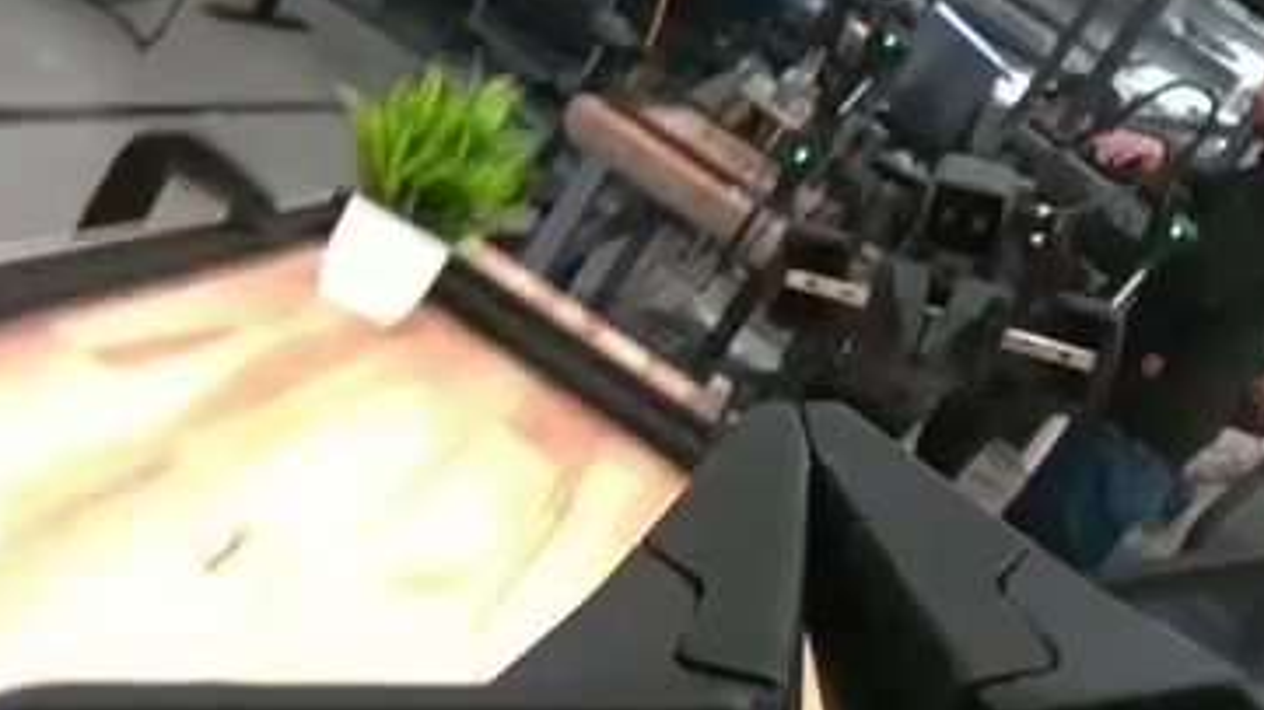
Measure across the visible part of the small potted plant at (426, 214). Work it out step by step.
Physical size ≈ 15.1 cm
Edges: (412, 307), (448, 79)
Apparent size = √((448 - 412)² + (307 - 79)²) = 231 px
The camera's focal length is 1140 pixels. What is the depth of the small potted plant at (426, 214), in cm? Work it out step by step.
Distance from the camera = focal length × physical size / apparent size = 1140 × 15.1 / 231 = 74.5 cm
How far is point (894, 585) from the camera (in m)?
0.072
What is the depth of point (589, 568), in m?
0.590
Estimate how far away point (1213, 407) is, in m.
1.921
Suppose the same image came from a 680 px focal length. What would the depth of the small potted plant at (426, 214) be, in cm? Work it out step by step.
Distance from the camera = focal length × physical size / apparent size = 680 × 15.1 / 231 = 44.5 cm
